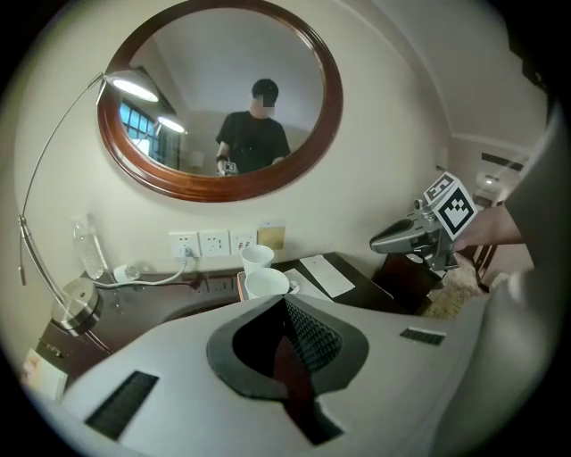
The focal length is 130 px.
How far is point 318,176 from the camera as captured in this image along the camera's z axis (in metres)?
0.470

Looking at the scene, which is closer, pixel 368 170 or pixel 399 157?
pixel 368 170

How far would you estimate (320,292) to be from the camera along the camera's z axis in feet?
1.300

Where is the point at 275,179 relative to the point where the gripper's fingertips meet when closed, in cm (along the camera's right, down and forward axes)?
(-3.0, -19.1, 28.1)

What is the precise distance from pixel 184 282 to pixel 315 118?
68.8 cm

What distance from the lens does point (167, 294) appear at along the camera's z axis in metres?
0.288

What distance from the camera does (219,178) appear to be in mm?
334

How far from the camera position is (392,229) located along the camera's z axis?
0.245 meters

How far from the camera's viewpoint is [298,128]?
1.219 ft

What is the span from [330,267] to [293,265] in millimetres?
157

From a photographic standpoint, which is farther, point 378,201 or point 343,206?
point 378,201

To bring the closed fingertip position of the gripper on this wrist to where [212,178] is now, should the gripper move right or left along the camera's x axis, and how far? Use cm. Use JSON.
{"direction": "left", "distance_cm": 19.5}

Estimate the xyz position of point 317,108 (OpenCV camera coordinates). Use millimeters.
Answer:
(118, -403, 368)

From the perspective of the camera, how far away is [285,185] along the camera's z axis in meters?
0.436

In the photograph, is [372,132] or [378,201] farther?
[378,201]

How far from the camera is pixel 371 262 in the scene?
2.995 feet

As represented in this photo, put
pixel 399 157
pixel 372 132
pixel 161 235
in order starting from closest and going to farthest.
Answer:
1. pixel 161 235
2. pixel 372 132
3. pixel 399 157

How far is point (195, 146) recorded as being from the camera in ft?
0.940

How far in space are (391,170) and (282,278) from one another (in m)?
0.866

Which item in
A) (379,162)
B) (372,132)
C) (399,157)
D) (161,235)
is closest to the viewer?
(161,235)

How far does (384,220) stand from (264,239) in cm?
80.7

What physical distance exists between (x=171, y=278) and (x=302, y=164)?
0.542 m

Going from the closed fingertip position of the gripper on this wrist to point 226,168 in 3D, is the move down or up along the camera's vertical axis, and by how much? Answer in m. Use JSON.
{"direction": "up", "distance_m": 0.211}

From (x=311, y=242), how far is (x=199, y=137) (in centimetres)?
54.0

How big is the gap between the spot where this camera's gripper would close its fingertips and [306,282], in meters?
0.360

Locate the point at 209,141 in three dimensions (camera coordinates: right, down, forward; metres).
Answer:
(-0.194, -0.223, 0.295)

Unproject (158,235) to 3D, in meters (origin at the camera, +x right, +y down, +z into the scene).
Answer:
(-0.379, 0.029, 0.324)
